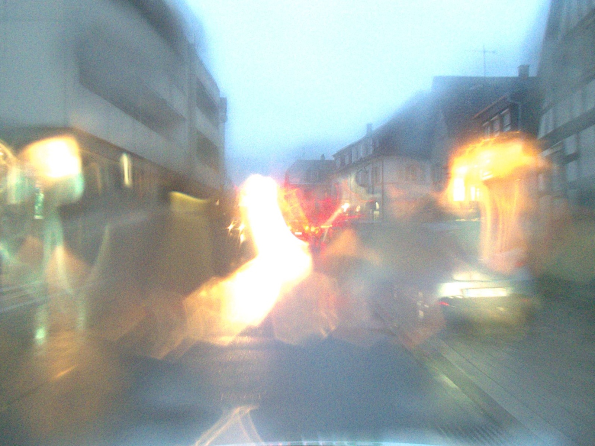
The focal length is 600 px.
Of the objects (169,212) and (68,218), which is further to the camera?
(169,212)

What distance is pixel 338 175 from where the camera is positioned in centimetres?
7479

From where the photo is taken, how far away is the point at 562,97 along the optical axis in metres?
16.1

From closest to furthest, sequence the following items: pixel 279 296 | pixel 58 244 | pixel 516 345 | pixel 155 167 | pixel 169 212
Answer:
pixel 516 345
pixel 279 296
pixel 58 244
pixel 155 167
pixel 169 212

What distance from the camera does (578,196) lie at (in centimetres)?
1525

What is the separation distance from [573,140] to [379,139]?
44.7 metres

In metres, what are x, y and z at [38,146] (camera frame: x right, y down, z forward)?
(-7.64, -2.14, 17.78)

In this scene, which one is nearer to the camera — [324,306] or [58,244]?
[324,306]

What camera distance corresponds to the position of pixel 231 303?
11.1 m

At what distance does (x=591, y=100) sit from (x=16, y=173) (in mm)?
16115

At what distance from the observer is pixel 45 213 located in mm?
19950

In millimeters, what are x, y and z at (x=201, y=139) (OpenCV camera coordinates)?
(-5781, -4840, 36341)

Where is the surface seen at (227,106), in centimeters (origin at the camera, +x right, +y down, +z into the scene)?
(-600, -957, 5164)

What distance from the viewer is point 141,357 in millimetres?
6777

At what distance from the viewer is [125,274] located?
55.7 feet

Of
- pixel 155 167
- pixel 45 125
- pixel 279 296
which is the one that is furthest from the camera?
pixel 155 167

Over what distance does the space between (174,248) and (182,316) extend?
17.8 meters

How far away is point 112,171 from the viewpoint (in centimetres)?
2539

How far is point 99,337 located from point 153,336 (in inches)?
26.6

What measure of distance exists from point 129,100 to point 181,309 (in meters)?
19.8

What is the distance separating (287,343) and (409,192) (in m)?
51.3

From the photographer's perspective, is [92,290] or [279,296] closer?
[279,296]

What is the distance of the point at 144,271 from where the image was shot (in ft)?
61.5
